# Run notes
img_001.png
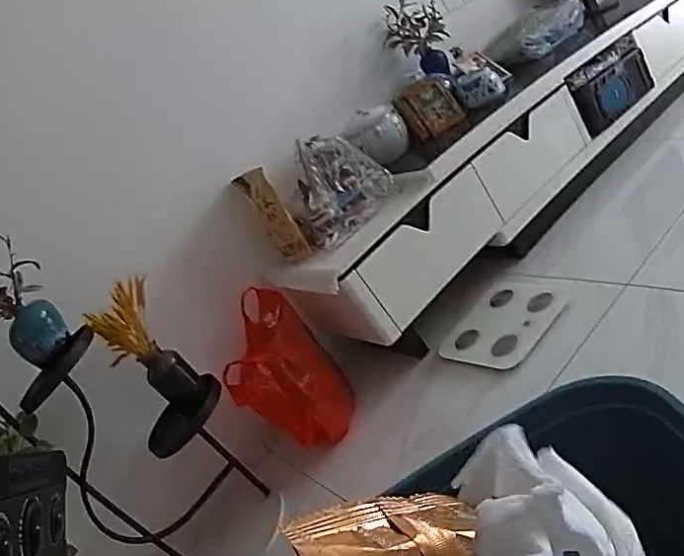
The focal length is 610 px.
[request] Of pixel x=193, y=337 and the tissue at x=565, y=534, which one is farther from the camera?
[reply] pixel x=193, y=337
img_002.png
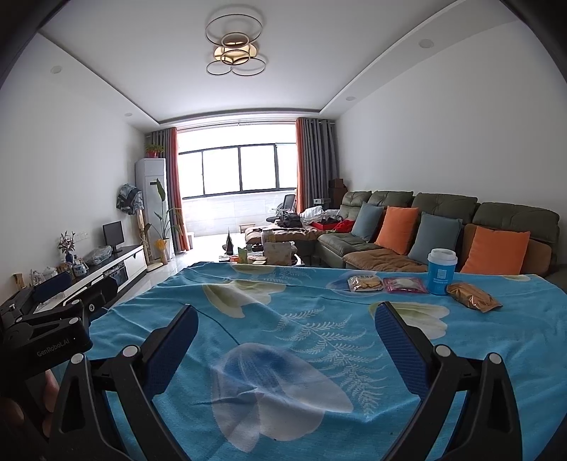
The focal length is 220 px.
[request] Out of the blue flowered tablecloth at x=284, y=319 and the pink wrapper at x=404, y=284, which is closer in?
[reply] the blue flowered tablecloth
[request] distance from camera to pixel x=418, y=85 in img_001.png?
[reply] approximately 1.76 m
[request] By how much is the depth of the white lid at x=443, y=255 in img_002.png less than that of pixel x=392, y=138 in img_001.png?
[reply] 1.42 m
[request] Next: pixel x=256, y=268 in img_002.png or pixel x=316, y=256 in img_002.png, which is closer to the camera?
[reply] pixel x=256, y=268 in img_002.png
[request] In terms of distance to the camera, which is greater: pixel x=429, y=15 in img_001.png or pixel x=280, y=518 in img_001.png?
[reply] pixel x=429, y=15 in img_001.png
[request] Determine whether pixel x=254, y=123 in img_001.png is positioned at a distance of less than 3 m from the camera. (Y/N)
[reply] Y
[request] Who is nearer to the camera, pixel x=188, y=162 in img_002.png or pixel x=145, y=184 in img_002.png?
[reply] pixel x=145, y=184 in img_002.png
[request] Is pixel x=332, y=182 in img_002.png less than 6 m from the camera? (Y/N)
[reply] Y
